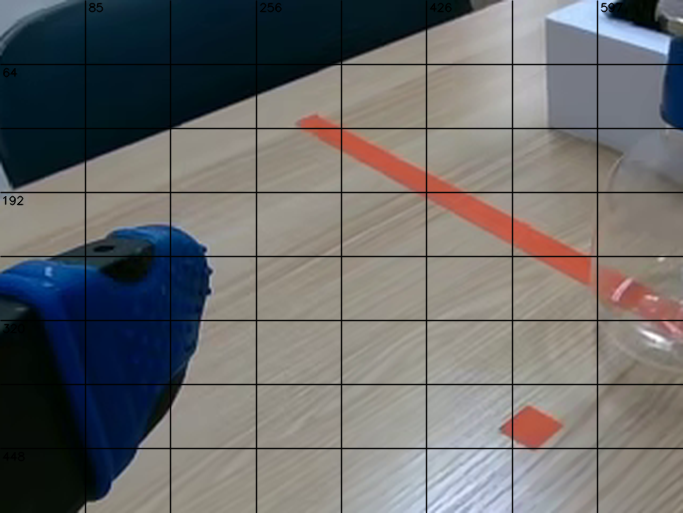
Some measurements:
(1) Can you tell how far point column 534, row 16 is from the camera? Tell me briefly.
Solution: 75.1 cm, roughly.
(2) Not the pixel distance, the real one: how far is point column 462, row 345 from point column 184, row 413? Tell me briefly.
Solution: I'd say 13.0 cm.
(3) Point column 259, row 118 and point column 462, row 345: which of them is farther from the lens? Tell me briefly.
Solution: Point column 259, row 118 is further.
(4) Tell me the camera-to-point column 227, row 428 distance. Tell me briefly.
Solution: Maybe 37.5 cm.
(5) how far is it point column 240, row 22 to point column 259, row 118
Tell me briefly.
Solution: Somewhere around 12.9 cm.
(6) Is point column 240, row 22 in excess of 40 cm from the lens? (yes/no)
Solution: Yes
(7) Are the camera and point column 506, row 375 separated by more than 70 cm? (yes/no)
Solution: No
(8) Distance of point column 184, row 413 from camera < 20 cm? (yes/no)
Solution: No
